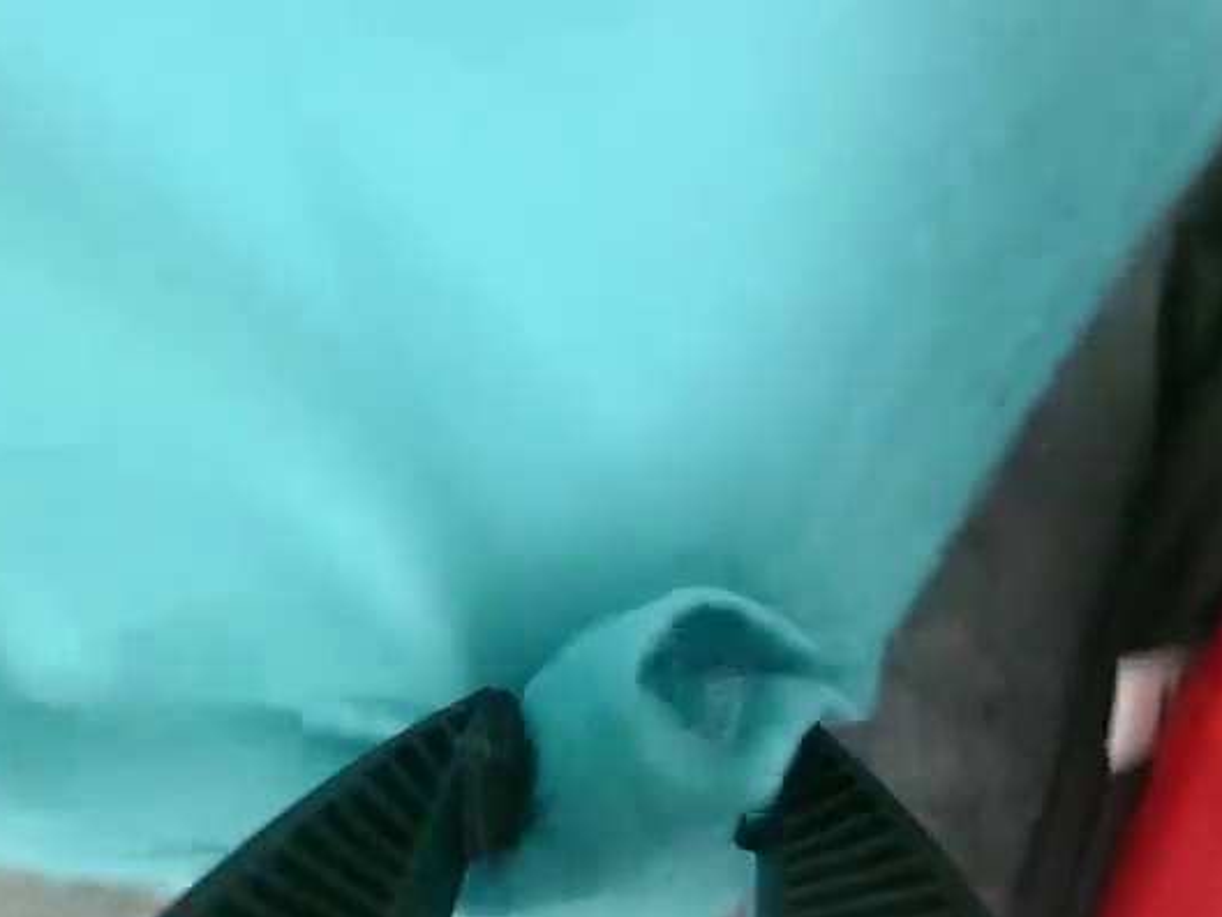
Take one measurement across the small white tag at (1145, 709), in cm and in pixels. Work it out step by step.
True size ~ 1.4 cm
Endpoints: (1137, 764), (1154, 653)
Size in the image = sqrt((1154 - 1137)**2 + (764 - 653)**2) = 112 px
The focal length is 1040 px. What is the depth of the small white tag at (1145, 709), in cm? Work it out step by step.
Depth = focal length * true size / size in the image = 1040 * 1.4 / 112 = 13.0 cm
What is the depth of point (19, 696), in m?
0.13
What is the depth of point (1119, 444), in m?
0.15
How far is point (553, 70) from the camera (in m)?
0.12
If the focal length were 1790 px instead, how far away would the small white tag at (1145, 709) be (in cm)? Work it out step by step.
Depth = focal length * true size / size in the image = 1790 * 1.4 / 112 = 22.4 cm
